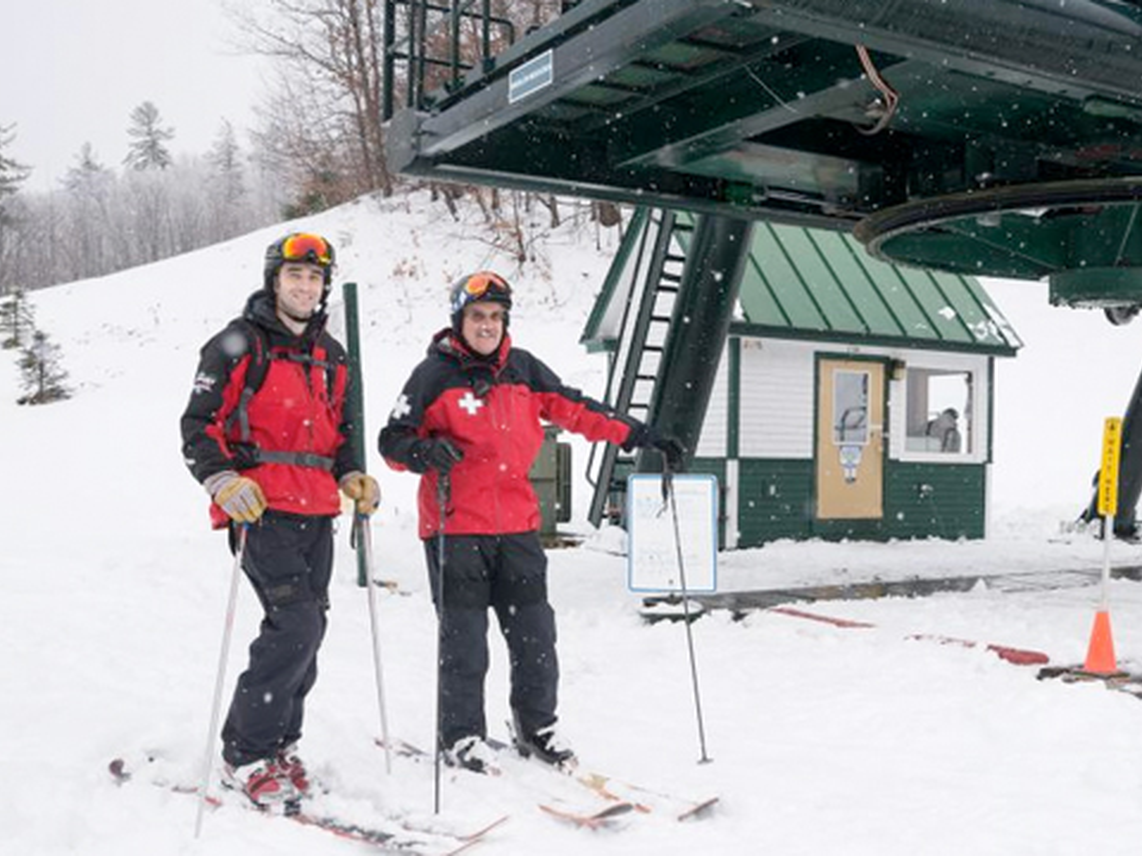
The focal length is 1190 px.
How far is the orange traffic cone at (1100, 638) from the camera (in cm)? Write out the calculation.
Opposite edges: (1100, 610), (1100, 675)
Real span ~ 34.7 cm
Apparent span = 675 - 610 = 65 px
Distance from the camera = focal length * real span / apparent span = 1190 * 34.7 / 65 = 635.3 cm
